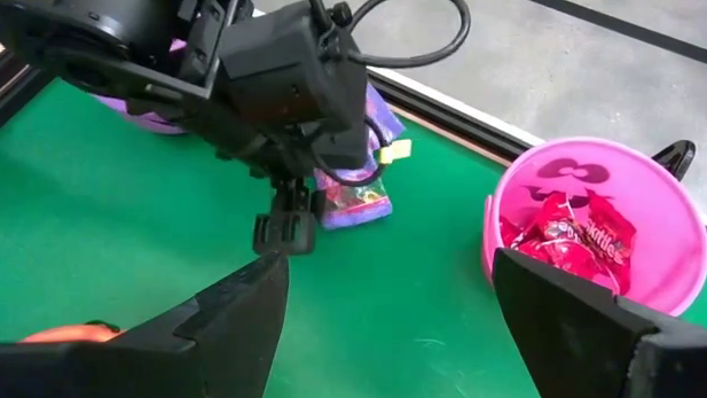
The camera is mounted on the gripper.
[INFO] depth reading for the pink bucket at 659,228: 287 mm
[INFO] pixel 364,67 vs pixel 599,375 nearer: pixel 599,375
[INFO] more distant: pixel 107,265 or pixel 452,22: pixel 452,22
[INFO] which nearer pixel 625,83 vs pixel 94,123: pixel 94,123
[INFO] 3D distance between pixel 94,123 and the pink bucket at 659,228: 614 mm
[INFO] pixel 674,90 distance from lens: 1386 mm
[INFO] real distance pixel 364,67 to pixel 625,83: 1612 mm
